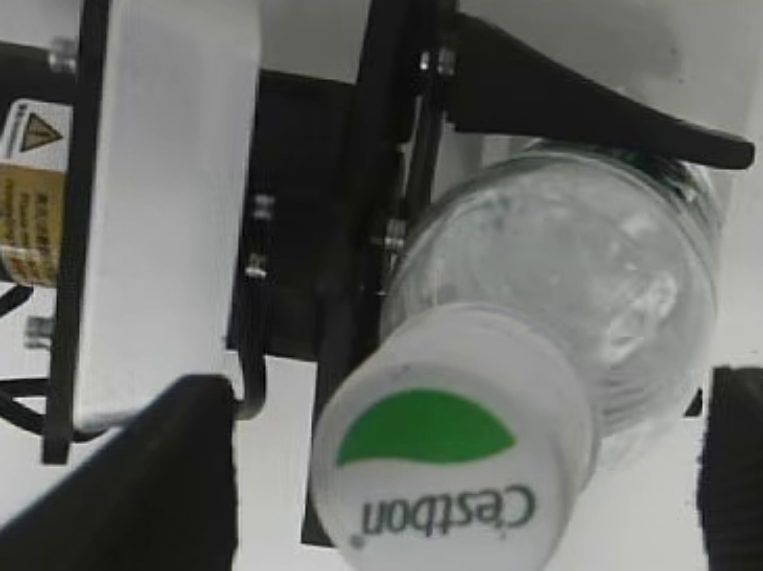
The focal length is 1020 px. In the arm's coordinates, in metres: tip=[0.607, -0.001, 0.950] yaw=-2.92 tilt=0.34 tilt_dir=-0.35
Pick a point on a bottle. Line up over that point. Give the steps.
Bottle: pixel (552, 302)
Going straight down, the gripper lands at: (472, 446)
Gap right in the image ≈ 0.001 m
Gap up in the image ≈ 0.005 m
Image right, in the arm's axes = (cos(yaw), sin(yaw)) = (cos(-2.92), sin(-2.92)) = (-0.976, -0.220)
Image up, in the arm's axes = (-sin(yaw), cos(yaw)) = (0.220, -0.976)
Move = gap right × image right + gap up × image up = 0.001 × (-0.976, -0.220) + 0.005 × (0.220, -0.976) = (0.000, -0.005) m
Target = tip + move = (0.607, -0.001) + (0.000, -0.005) = (0.607, -0.006) m
Distance to move = √(0.000² + (-0.005)²) = 0.005 m
Already lined up (within 0.02 m)? 0.005 < 0.02, so yes
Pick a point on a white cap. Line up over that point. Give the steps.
White cap: pixel (456, 446)
Going straight down, the gripper lands at: (472, 446)
Gap right in the image ≈ 0.002 m
Gap up in the image ≈ 0.007 m
Image right, in the arm's axes = (cos(yaw), sin(yaw)) = (cos(-2.92), sin(-2.92)) = (-0.976, -0.220)
Image up, in the arm's axes = (-sin(yaw), cos(yaw)) = (0.220, -0.976)
Move = gap right × image right + gap up × image up = 0.002 × (-0.976, -0.220) + 0.007 × (0.220, -0.976) = (0.000, -0.007) m
Target = tip + move = (0.607, -0.001) + (0.000, -0.007) = (0.607, -0.008) m
Distance to move = √(0.000² + (-0.007)²) = 0.007 m
Already lined up (within 0.02 m)? 0.007 < 0.02, so yes
